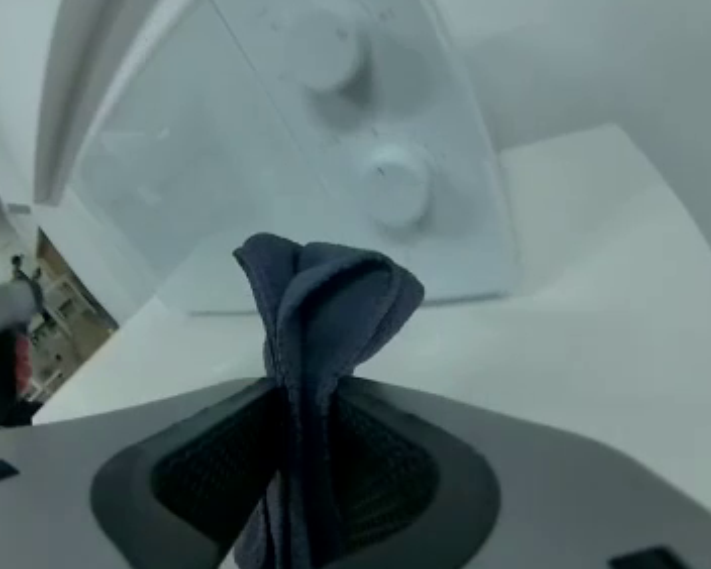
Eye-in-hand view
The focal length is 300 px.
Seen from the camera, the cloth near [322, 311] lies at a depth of 4.1 inches.
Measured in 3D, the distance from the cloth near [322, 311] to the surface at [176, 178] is 8.0 inches.
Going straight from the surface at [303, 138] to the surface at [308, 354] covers 4.8 inches.
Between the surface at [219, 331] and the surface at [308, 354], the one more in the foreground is the surface at [308, 354].
